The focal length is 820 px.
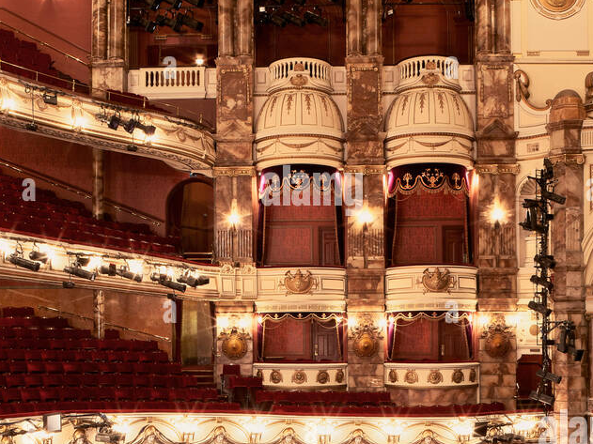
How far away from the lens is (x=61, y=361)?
42.1ft

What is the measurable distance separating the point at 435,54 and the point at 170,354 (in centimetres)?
789

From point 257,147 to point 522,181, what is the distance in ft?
16.3

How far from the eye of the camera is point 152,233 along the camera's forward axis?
16.2 metres

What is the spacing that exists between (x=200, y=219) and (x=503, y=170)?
20.5ft

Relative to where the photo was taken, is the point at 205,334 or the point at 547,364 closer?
the point at 547,364

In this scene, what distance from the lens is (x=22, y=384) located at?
11658mm

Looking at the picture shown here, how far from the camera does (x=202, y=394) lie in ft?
45.5

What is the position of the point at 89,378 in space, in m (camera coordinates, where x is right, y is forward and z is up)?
(-3.20, 12.76, -2.43)

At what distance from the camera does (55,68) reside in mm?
16771

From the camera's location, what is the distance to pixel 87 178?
1661 cm

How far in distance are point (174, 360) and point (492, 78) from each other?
26.8ft

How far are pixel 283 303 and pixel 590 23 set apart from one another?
7869mm

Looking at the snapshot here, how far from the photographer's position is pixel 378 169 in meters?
15.5

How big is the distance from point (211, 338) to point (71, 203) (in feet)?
12.5

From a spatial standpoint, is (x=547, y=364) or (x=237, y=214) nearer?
(x=547, y=364)

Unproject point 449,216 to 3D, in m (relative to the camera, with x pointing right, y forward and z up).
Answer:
(2.93, 15.67, 0.11)

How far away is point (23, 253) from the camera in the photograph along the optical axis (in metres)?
12.4

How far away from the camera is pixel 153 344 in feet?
48.5

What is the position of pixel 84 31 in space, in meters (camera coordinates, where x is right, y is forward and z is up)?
(-4.39, 17.15, 3.94)

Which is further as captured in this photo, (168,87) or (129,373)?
(168,87)
